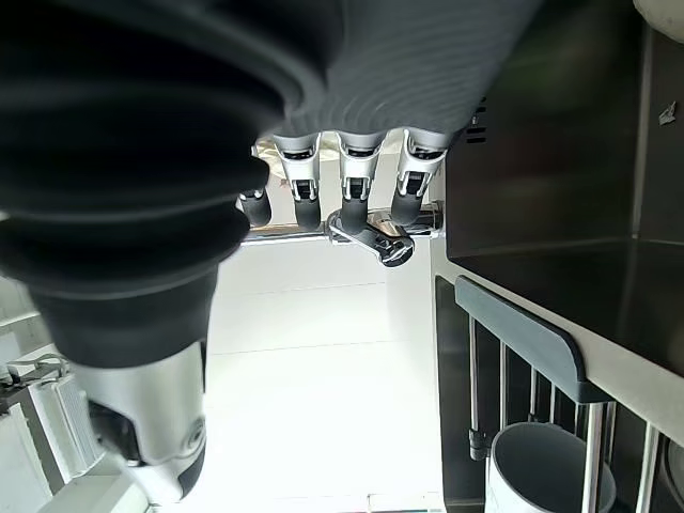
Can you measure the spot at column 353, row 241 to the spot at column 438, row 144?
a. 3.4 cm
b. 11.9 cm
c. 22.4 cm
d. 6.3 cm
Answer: c
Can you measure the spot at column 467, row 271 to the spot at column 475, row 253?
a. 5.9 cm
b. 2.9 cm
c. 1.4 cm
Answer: a
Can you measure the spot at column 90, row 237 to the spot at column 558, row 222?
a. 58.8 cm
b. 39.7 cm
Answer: b
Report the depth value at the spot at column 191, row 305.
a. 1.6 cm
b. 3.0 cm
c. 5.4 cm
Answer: c
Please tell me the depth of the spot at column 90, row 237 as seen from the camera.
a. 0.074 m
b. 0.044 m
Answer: b
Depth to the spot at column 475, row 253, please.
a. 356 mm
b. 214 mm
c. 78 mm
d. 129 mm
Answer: a
